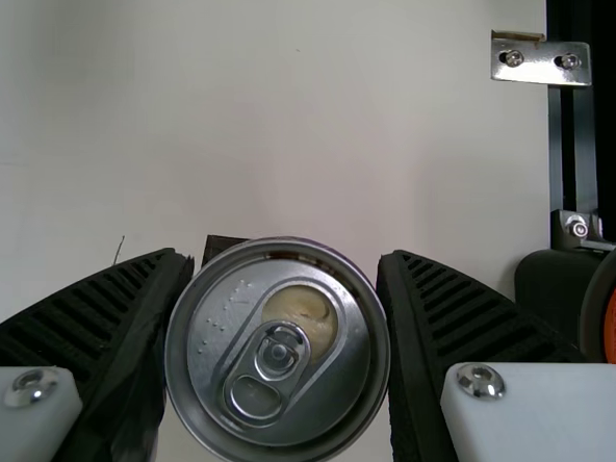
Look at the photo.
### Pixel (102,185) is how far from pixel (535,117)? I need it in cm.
about 29.7 cm

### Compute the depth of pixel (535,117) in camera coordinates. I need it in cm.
about 27.4 cm

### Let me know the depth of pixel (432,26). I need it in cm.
about 28.5 cm

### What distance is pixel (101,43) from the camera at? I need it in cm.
about 28.6 cm

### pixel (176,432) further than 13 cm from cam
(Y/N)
Y

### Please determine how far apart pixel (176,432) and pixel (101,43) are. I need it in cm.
about 26.7 cm

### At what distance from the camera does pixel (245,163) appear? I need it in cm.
about 27.0 cm

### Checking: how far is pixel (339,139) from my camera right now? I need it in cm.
about 27.2 cm

